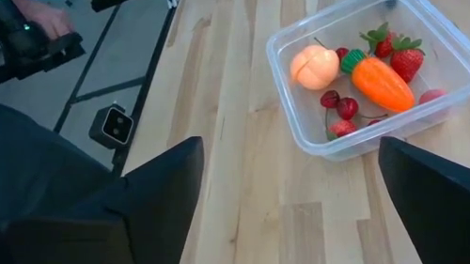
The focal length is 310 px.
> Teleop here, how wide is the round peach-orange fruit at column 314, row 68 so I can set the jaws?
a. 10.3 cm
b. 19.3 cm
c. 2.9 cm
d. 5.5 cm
d
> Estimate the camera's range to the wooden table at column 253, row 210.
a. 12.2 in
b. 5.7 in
a
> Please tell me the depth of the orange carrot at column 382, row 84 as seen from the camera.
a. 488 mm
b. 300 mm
b
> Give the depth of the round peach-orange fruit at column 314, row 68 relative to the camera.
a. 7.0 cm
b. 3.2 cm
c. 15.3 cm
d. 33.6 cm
d
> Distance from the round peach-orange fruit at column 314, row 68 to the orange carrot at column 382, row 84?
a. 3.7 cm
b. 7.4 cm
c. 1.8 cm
b
